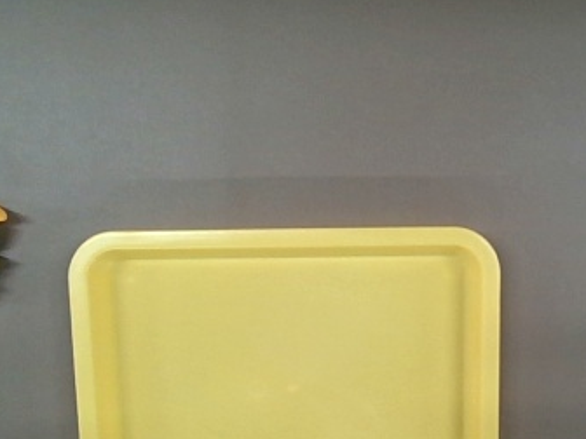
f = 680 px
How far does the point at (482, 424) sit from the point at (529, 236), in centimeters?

16.2 cm

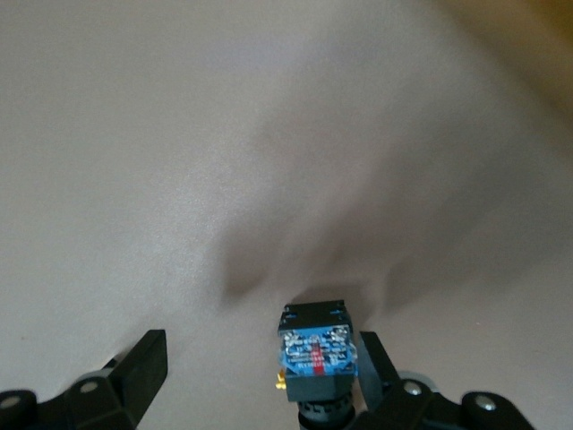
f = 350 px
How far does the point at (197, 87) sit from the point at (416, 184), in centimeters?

11.8 cm

